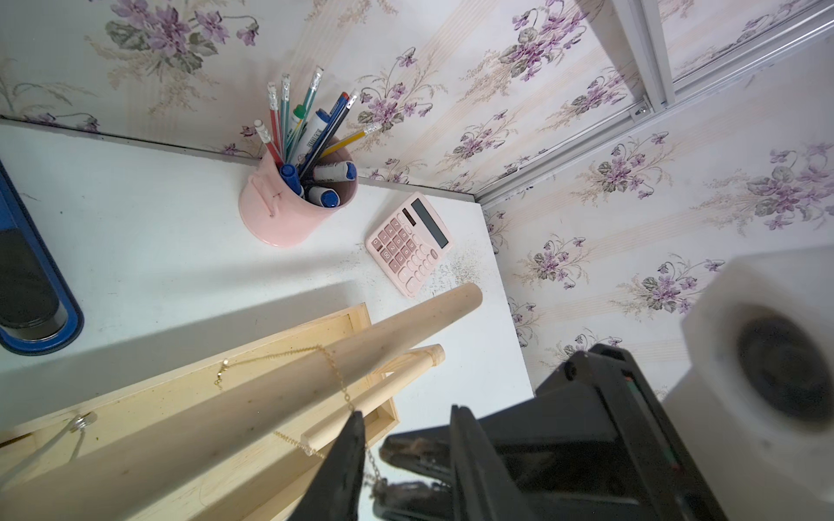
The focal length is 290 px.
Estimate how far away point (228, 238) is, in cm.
32.8
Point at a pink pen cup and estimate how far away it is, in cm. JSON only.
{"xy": [282, 219], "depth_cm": 30.7}
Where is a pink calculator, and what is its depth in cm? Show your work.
Location: (409, 243)
Edges: (387, 217), (434, 266)
Apparent size = sqrt((434 - 387)^2 + (266 - 217)^2) = 68 px
Actual size ≈ 11.7 cm
Distance from the camera = focal length * actual size / apparent size = 290 * 11.7 / 68 = 49.9 cm
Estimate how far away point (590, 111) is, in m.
0.542
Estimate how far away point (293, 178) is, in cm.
26.9
